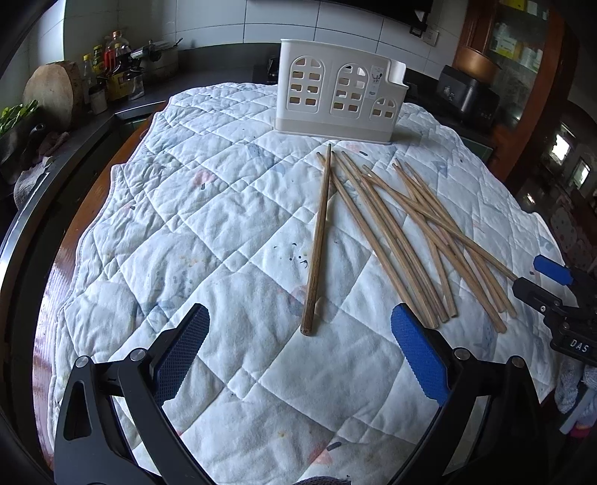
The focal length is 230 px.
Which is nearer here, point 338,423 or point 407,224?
point 338,423

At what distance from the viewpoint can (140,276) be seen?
0.492 ft

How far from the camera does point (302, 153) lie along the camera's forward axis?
0.276m

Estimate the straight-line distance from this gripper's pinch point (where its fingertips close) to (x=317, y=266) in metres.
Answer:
0.043

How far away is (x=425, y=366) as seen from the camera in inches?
2.76

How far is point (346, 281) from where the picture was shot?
0.171 meters

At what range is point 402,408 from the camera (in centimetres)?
11.2

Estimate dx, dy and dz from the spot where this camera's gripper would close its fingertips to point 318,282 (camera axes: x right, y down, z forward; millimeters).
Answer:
(13, -5, 38)

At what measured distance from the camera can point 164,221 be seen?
0.617 ft

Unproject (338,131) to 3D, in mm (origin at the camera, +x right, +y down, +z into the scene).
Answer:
(54, -161, 309)

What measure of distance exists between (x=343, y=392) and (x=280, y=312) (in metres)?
0.068

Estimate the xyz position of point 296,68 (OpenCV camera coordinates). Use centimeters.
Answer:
(-0.7, -21.9, 23.2)

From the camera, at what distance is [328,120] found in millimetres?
294

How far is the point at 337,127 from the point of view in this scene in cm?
30.4

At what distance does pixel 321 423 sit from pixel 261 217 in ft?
0.553

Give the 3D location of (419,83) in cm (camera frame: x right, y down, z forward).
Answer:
(66.2, -88.7, 93.6)

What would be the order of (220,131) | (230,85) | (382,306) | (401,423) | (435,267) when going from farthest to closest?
(230,85) → (220,131) → (435,267) → (382,306) → (401,423)

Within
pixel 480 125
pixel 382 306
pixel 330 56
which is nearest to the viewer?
pixel 382 306

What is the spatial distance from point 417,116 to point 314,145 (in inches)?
16.14

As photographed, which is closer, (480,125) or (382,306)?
(382,306)

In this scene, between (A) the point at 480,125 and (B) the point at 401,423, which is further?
(A) the point at 480,125

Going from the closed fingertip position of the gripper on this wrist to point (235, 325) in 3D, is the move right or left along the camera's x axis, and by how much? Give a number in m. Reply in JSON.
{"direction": "left", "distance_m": 0.043}

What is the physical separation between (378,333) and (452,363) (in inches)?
3.61

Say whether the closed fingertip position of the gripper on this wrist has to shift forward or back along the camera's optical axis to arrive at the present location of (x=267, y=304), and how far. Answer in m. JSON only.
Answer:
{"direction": "forward", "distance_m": 0.022}

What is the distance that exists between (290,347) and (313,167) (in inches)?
7.84

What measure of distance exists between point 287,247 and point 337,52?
0.248m

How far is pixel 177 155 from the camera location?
0.839 feet
